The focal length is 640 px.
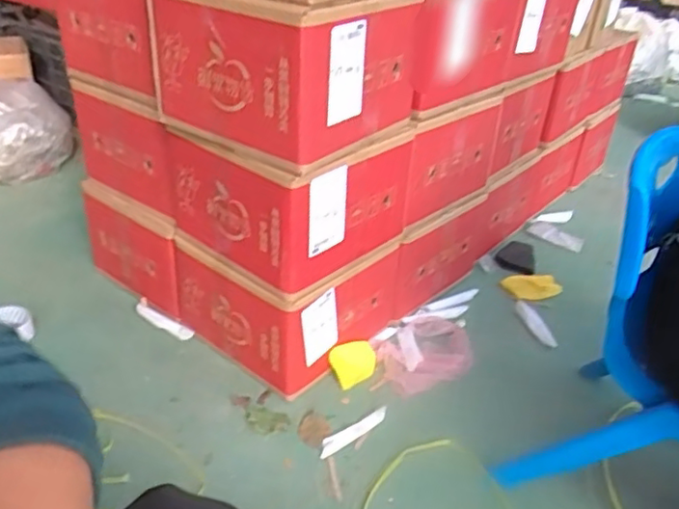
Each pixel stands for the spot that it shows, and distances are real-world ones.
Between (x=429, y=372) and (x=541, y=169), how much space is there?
0.734 meters

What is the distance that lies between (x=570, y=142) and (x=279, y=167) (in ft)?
3.655

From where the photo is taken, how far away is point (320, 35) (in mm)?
788

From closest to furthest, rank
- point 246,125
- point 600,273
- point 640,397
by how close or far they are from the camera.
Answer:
point 640,397
point 246,125
point 600,273

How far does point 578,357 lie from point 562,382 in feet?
0.357

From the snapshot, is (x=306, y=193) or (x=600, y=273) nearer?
(x=306, y=193)

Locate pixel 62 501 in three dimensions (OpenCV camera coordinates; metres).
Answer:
(-0.100, 0.089, 0.230)

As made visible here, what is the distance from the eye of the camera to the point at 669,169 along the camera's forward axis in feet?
2.813

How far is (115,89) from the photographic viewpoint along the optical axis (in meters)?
1.106

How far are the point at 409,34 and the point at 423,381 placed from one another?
592mm

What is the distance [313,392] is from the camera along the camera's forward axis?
43.71 inches

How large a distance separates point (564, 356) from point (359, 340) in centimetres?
43.2

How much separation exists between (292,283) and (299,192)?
0.522 ft

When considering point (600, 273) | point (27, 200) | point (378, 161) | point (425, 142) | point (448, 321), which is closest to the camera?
point (378, 161)

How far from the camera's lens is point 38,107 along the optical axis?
170.9cm

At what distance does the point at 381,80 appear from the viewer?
0.934 meters

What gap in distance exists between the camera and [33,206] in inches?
68.16

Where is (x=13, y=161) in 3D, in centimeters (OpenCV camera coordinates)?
(-84.7, -24.1, 165.3)

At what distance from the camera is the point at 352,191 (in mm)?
981

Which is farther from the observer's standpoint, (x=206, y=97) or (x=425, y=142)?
(x=425, y=142)

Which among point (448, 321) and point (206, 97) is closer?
point (206, 97)

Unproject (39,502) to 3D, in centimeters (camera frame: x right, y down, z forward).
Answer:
(-10.4, 8.6, 22.1)

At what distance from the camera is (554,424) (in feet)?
3.436
